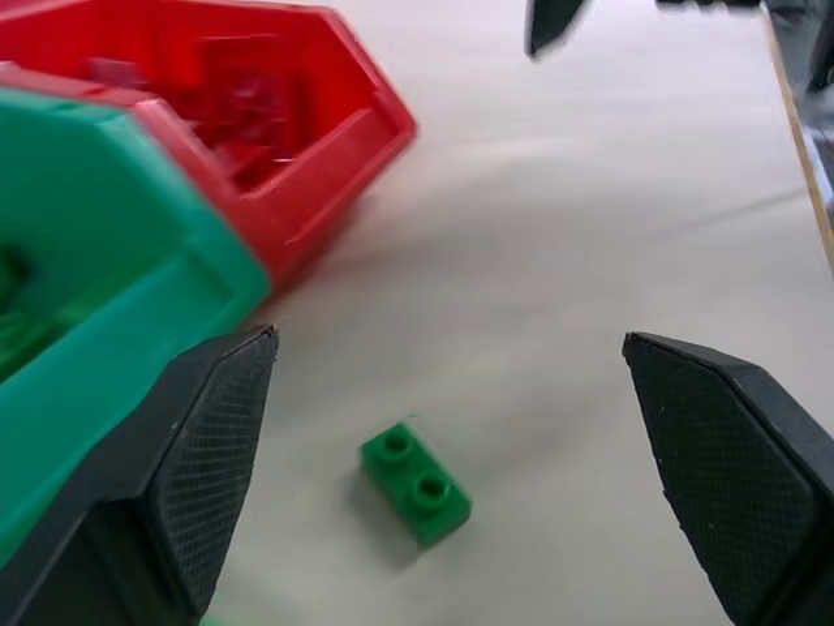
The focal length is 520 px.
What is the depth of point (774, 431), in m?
0.064
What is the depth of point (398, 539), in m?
0.133
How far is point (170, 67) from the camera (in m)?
0.256
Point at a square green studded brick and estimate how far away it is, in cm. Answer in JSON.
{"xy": [415, 483], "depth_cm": 13.3}
